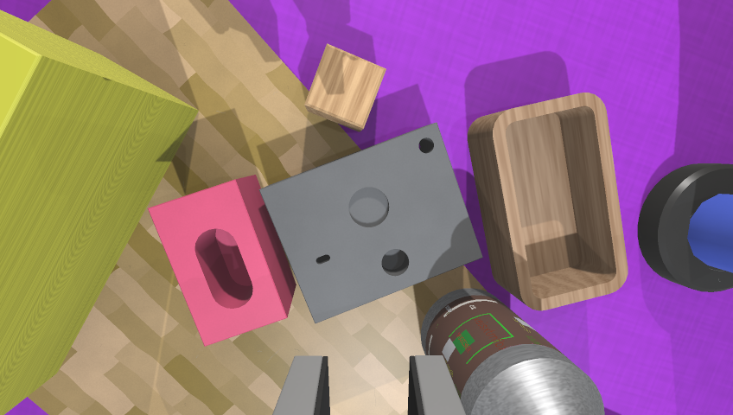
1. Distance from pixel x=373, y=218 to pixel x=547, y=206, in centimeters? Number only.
12.6
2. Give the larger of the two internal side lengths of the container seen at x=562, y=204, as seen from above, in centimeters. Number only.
10.9
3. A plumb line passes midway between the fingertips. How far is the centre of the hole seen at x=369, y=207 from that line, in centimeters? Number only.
3.3
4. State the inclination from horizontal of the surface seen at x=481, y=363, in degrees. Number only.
89
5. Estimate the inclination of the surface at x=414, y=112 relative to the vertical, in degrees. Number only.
90
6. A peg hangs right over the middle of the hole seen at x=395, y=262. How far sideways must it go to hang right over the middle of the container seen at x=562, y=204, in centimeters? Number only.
10.5
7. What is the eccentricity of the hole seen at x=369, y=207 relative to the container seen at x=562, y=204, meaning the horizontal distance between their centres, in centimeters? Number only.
11.5
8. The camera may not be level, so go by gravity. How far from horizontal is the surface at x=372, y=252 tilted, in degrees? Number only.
0
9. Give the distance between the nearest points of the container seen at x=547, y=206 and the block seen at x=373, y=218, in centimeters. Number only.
1.7
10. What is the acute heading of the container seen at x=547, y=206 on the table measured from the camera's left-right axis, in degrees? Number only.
77
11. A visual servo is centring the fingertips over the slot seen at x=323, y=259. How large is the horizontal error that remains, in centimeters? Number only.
1.4
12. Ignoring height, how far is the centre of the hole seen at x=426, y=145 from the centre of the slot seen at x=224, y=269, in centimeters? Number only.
12.9
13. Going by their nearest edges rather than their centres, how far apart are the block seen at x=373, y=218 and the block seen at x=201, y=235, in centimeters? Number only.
0.5
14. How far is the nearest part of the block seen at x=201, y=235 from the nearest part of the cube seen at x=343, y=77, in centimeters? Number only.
5.3
